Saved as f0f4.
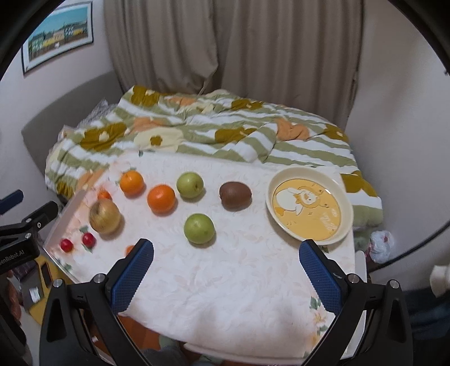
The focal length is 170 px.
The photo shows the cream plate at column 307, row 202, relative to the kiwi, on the right.
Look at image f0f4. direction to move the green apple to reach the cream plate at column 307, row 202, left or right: right
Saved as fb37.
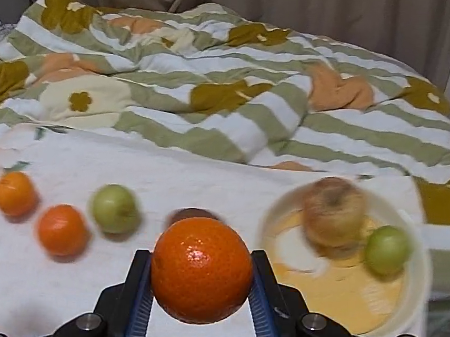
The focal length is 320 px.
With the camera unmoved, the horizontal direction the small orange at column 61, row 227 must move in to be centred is right.
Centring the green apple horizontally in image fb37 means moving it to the right.
